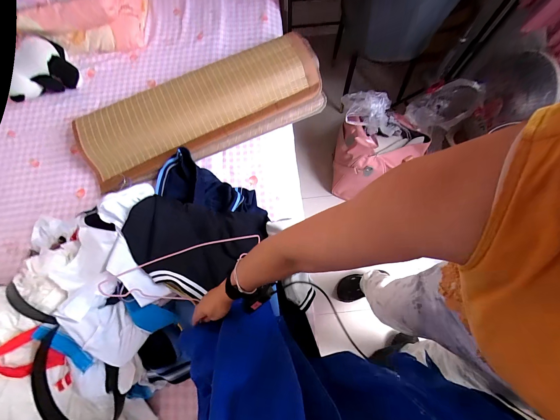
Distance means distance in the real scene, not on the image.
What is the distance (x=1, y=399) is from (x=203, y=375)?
463 mm

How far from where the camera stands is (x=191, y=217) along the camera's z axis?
0.68 m

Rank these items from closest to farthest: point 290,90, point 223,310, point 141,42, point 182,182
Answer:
point 223,310
point 182,182
point 290,90
point 141,42

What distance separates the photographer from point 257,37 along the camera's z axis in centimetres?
96.4

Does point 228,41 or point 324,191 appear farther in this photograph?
point 324,191

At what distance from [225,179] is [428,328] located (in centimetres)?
69.1

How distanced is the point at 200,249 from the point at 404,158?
3.017 feet

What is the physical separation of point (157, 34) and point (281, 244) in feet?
3.69

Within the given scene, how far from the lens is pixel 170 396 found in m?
0.65

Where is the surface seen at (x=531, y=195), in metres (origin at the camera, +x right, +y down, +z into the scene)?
(0.155, -0.009, 0.150)

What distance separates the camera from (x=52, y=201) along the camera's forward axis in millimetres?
843

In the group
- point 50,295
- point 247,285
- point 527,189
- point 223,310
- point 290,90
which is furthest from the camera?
point 290,90

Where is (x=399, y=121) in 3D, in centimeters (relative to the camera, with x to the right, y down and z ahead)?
(52.9, -39.2, 107.5)

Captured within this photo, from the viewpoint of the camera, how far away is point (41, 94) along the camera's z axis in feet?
3.00

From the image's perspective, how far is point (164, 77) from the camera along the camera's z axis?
0.98 meters

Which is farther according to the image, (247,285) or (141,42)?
(141,42)

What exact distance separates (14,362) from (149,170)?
576 mm

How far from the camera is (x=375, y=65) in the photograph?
113.3 cm

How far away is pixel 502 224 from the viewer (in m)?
0.16

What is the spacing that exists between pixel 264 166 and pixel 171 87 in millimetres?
422

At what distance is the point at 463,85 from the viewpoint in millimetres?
978

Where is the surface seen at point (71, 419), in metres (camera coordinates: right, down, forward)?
(-0.502, 0.506, 0.585)

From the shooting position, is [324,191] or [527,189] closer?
[527,189]
